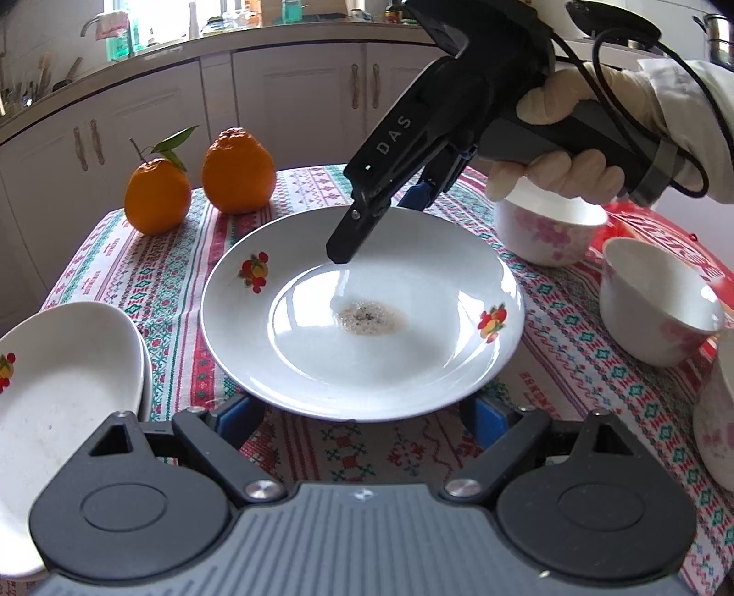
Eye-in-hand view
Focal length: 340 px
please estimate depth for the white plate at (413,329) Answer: 187 mm
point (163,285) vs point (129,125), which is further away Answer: point (129,125)
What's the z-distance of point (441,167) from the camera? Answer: 226 mm
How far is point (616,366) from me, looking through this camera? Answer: 175 mm
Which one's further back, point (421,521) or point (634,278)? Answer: point (634,278)
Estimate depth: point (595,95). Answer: 117 mm
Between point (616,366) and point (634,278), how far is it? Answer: 82 mm
